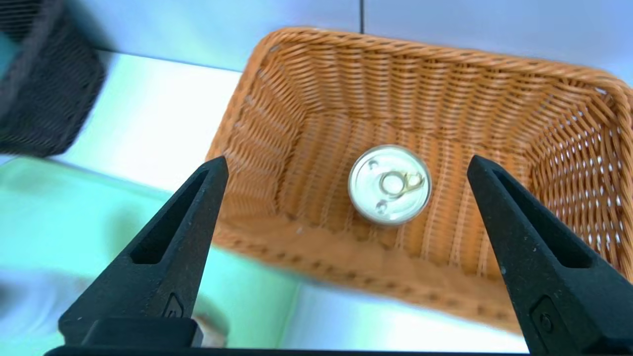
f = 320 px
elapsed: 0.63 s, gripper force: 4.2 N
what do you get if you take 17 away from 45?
45 minus 17 is 28.
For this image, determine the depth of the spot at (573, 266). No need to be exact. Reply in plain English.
8 cm, roughly.
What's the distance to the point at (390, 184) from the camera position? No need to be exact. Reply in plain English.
Around 27 cm.
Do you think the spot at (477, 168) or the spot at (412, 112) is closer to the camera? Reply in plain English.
Going with the spot at (477, 168).
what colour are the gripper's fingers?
black
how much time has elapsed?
0.63 s
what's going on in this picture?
a dark two-fingered gripper is held over a woven basket with a small round, whitish item lying in it, and there are some blurry things off to the left.
